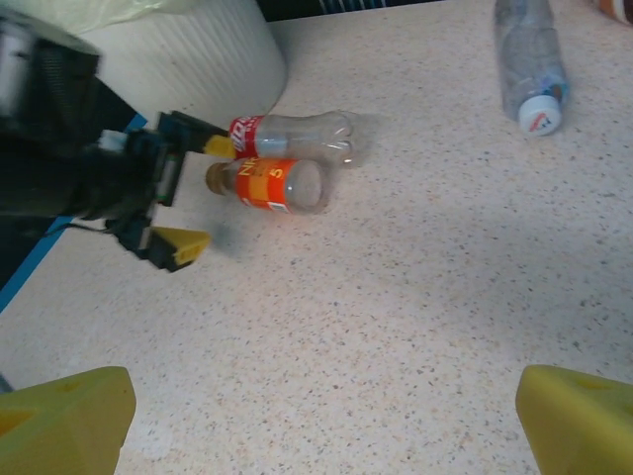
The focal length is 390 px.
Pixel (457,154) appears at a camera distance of 38.8 cm.
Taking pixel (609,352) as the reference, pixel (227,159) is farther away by 28.1 cm.
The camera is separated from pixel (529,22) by 37.0 cm.
